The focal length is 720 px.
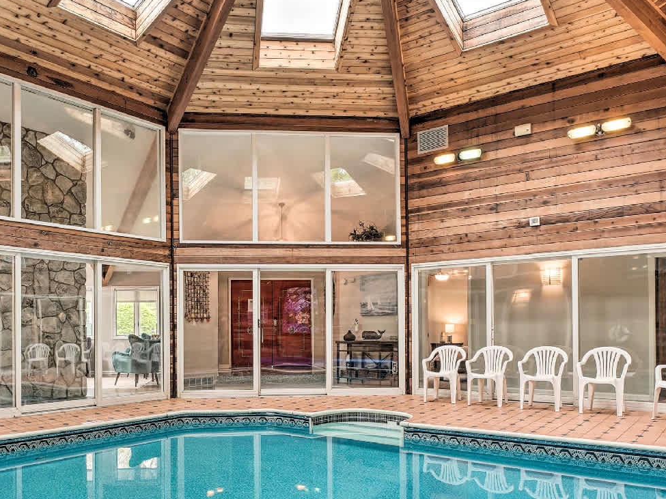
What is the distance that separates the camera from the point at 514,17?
881 cm

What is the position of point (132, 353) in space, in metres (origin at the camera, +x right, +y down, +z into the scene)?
(-2.57, 1.34, 9.02)

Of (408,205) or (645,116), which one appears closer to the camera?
(645,116)

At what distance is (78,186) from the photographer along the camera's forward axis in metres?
8.55

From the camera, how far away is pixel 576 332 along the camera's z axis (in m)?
9.20

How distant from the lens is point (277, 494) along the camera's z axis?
5.41 metres

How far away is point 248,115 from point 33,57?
3.14m

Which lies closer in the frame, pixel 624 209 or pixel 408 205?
pixel 624 209

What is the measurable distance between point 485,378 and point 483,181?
2540mm

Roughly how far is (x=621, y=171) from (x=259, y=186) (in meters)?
4.44

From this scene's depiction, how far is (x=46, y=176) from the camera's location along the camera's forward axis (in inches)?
320

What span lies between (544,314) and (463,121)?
8.95ft

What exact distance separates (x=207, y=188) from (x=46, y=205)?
2.50 m

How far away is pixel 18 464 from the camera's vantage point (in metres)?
6.00

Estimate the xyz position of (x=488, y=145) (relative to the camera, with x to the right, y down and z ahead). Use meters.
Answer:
(1.97, -1.36, 9.89)

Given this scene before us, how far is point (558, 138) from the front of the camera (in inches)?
368

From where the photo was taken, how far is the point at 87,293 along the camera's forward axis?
8.46 meters

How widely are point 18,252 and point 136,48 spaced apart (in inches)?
112

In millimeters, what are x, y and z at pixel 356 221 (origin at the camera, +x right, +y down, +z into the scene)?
(307, -391, 10313)

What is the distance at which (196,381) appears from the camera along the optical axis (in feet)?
31.7
